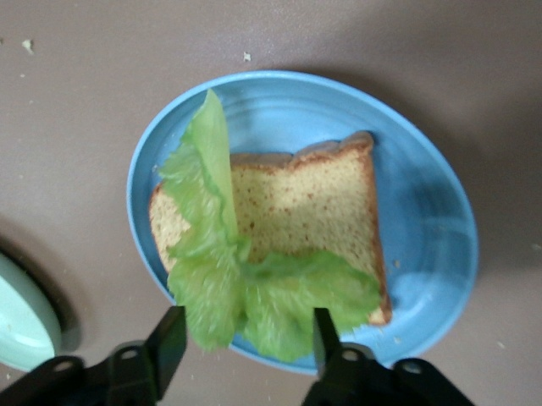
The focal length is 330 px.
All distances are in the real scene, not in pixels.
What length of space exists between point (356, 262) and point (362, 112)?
0.253 ft

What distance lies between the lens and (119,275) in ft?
0.95

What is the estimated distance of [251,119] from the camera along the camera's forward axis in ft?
0.56

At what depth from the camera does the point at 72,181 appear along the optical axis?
9.96 inches

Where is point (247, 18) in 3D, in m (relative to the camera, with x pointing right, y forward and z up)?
(-0.012, 0.158, 0.090)

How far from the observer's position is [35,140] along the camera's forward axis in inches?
9.65

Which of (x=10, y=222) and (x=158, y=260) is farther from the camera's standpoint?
(x=10, y=222)

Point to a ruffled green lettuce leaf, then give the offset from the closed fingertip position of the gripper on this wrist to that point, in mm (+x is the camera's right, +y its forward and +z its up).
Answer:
[211,246], offset (-19, -5, 39)

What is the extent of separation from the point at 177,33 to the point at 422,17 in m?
0.12

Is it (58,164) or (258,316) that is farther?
(58,164)

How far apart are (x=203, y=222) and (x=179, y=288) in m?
0.03

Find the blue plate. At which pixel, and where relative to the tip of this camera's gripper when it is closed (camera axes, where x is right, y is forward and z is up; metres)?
[423,194], offset (0.085, -0.003, 0.065)

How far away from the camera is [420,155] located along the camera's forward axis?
149 mm

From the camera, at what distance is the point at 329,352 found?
0.386 feet

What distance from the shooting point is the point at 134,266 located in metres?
0.28

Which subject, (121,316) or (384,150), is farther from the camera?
(121,316)

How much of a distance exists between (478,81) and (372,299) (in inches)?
4.29

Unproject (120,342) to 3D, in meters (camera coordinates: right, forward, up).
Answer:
(-0.163, 0.348, -0.148)

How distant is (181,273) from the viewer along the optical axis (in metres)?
0.16
